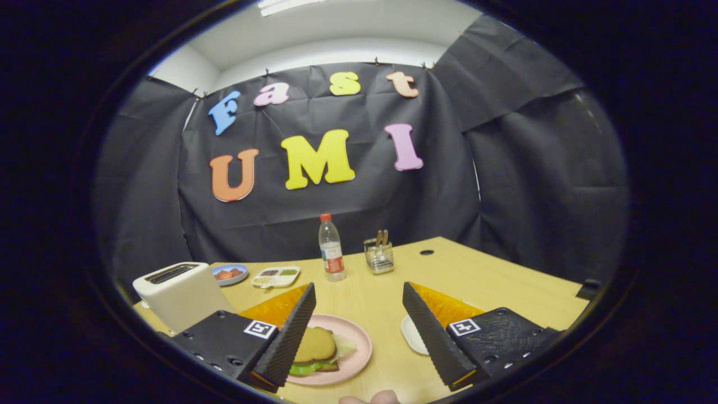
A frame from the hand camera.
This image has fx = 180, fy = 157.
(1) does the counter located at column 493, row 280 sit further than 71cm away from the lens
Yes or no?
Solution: no
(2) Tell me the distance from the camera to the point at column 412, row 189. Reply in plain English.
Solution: Estimated at 97.7cm.
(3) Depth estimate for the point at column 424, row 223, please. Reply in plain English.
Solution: 98.6cm from the camera.
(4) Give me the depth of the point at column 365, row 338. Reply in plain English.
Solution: About 21.0cm.
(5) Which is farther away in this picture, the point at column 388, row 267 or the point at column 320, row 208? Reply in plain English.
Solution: The point at column 320, row 208, by depth.
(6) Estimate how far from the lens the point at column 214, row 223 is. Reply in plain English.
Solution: About 74.3cm.
